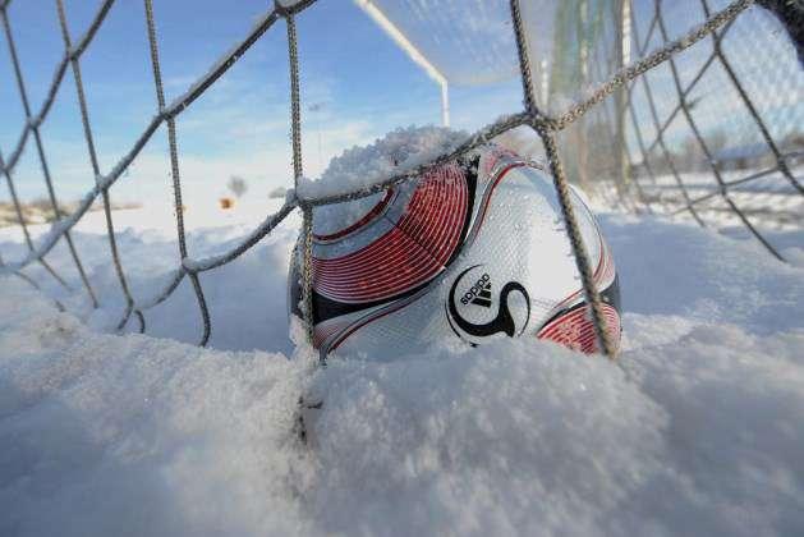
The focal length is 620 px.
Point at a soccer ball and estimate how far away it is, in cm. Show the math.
Location: (455, 264)
Edge pixels: (289, 276), (609, 251)
Span in the image = √((609 - 289)² + (276 - 251)²) = 321 px
True span ≈ 21.3 cm
Distance from the camera = focal length × true span / span in the image = 620 × 21.3 / 321 = 41.1 cm
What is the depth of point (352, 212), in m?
0.427
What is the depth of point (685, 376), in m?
0.275
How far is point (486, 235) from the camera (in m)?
0.407
